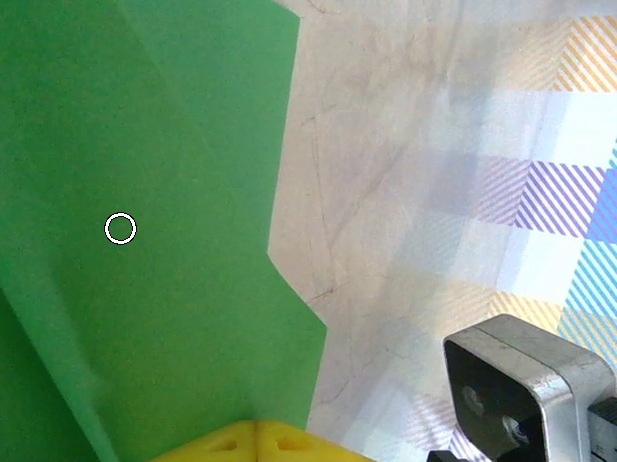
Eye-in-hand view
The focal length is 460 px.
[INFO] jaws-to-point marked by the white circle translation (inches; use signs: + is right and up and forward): [-1, 2, 0]
